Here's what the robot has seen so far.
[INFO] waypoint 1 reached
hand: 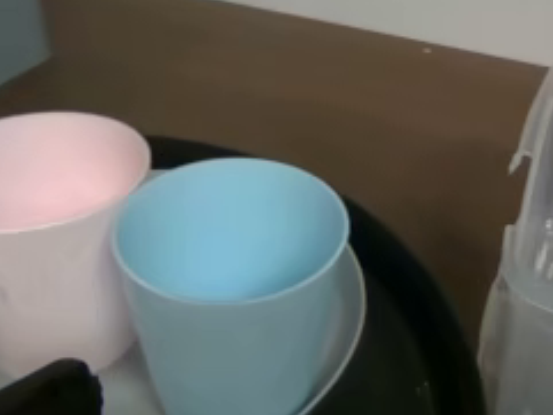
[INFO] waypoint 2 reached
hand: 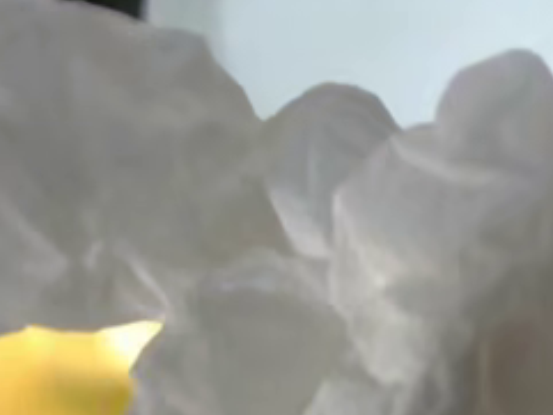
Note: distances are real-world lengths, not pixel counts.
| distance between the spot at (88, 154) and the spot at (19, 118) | 1.2 cm |
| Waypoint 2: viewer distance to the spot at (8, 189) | 13.0 cm |
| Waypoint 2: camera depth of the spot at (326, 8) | 28.8 cm |
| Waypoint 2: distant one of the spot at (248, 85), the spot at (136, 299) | the spot at (248, 85) |
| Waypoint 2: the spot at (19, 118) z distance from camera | 13.1 cm |
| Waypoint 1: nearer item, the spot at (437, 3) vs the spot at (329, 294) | the spot at (329, 294) |
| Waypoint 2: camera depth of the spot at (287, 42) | 29.8 cm |
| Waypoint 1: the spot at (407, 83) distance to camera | 56.6 cm |
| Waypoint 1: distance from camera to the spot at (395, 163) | 47.1 cm |
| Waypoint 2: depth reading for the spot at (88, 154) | 13.1 cm |
